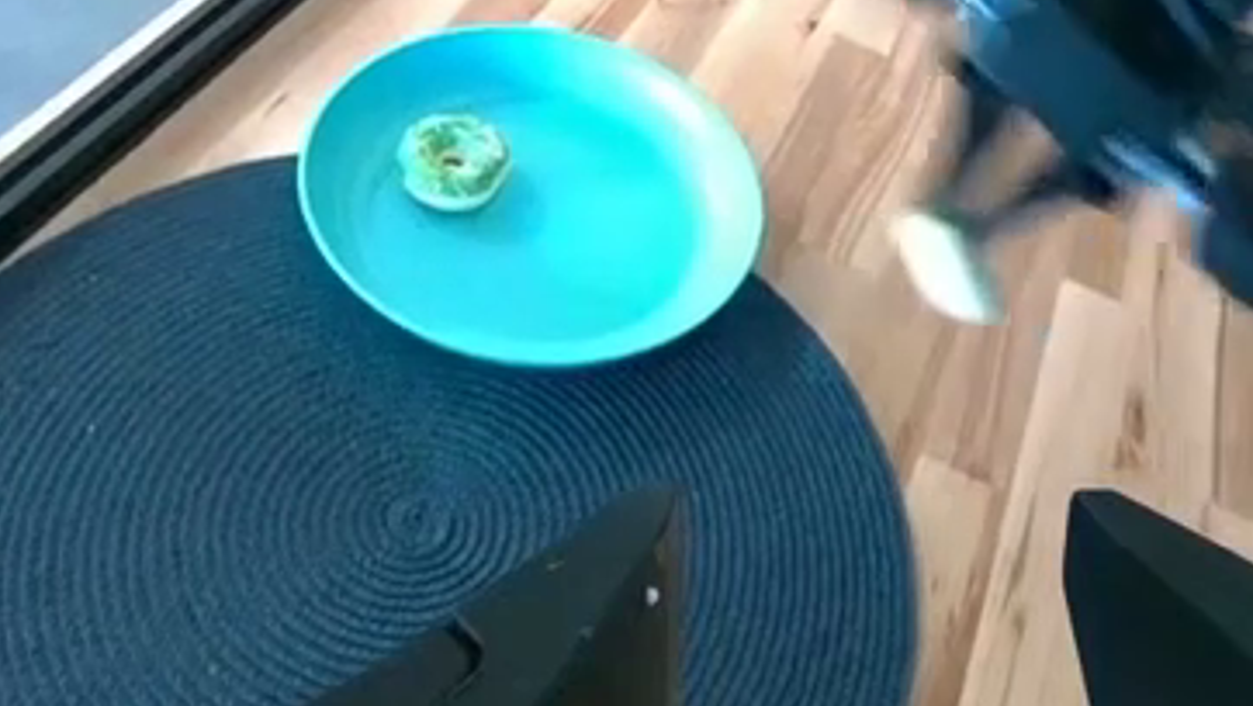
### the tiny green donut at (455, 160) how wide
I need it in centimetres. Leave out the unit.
4.9

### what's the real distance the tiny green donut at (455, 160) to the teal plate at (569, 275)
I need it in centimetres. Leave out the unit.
7.5

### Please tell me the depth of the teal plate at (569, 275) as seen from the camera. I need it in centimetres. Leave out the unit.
50.7

